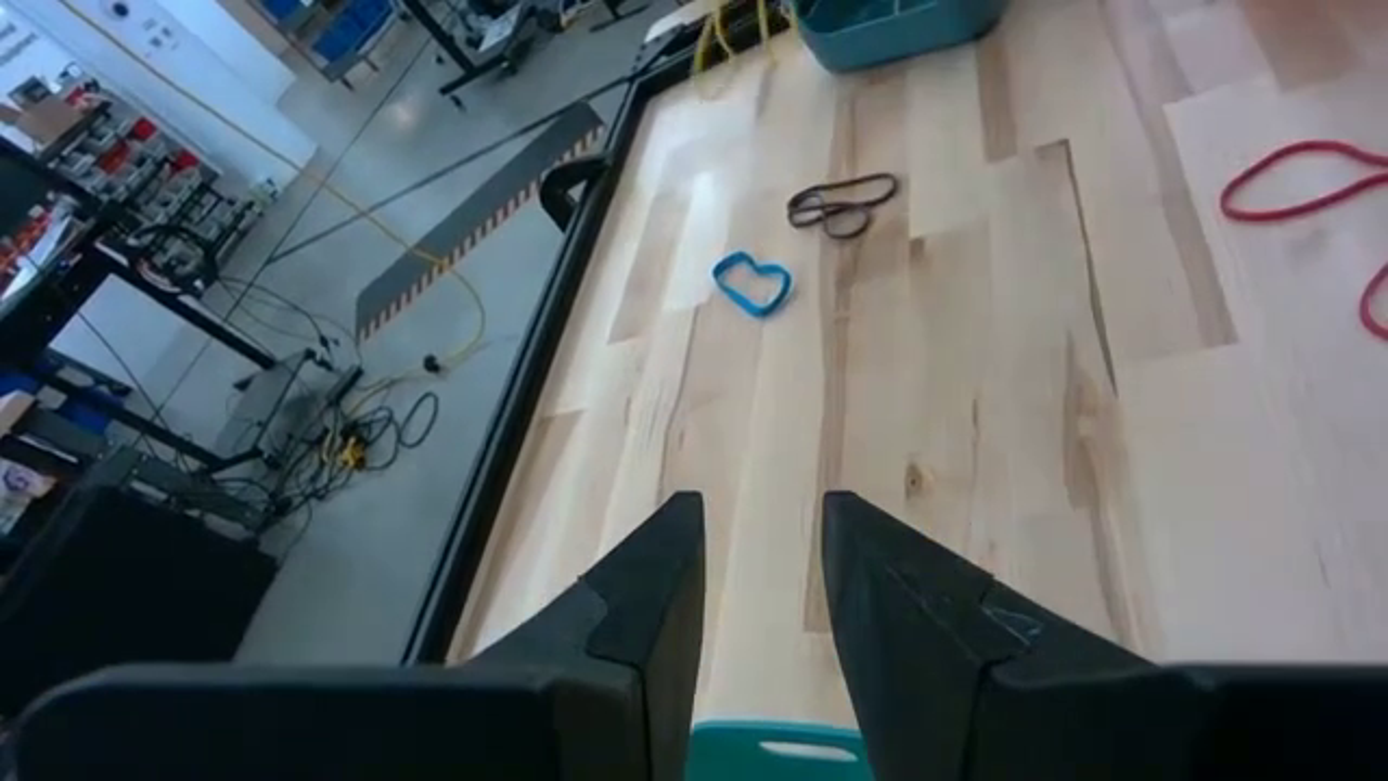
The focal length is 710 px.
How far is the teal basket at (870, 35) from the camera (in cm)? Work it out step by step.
Actual size ≈ 12.4 cm
Edge pixels: (803, 35), (981, 35)
Size in the image = 981 − 803 = 178 px
Depth = focal length × actual size ÷ size in the image = 710 × 12.4 ÷ 178 = 49.5 cm
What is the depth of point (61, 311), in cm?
241.1
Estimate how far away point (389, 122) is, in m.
5.05
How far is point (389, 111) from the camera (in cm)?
514.8
